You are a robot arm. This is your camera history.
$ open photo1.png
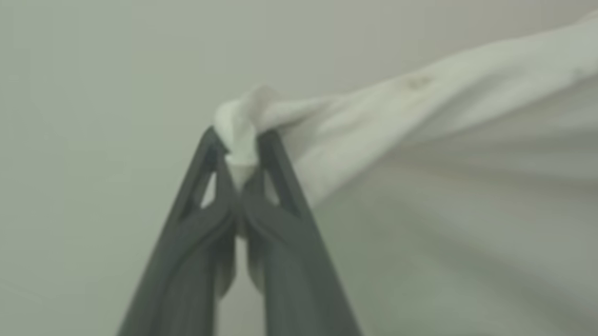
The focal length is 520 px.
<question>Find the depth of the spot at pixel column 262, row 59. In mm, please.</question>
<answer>roughly 291 mm</answer>
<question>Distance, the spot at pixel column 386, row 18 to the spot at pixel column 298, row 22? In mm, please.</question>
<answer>roughly 51 mm</answer>
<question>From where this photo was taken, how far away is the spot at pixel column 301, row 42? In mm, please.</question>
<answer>roughly 292 mm</answer>
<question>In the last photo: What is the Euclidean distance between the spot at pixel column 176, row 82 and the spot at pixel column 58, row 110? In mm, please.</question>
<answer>roughly 70 mm</answer>
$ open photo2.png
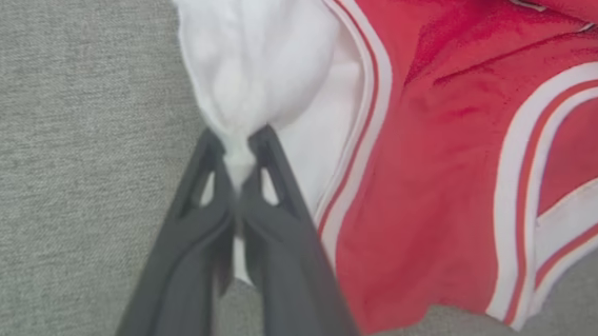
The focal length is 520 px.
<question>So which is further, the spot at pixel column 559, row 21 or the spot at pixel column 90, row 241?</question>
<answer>the spot at pixel column 559, row 21</answer>
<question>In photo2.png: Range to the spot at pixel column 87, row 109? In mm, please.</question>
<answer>roughly 177 mm</answer>
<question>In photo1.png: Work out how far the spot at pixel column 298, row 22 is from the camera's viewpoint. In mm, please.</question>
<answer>roughly 290 mm</answer>
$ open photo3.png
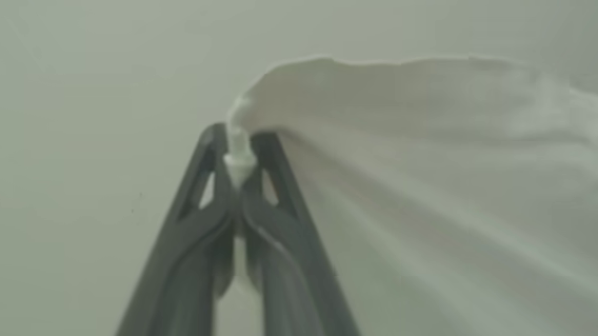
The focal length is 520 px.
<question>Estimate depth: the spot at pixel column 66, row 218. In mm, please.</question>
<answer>roughly 492 mm</answer>
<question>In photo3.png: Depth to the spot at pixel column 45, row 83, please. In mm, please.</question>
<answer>roughly 492 mm</answer>
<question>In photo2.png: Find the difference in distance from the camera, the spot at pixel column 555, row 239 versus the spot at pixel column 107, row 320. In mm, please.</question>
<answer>roughly 44 mm</answer>
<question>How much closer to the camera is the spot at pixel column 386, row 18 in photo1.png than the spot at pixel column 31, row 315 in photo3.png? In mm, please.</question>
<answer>190 mm</answer>
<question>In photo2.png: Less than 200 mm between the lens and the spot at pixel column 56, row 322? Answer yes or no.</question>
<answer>yes</answer>
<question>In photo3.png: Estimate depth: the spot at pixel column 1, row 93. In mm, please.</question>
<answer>roughly 479 mm</answer>
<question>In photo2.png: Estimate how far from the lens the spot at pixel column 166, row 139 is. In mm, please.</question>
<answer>roughly 181 mm</answer>
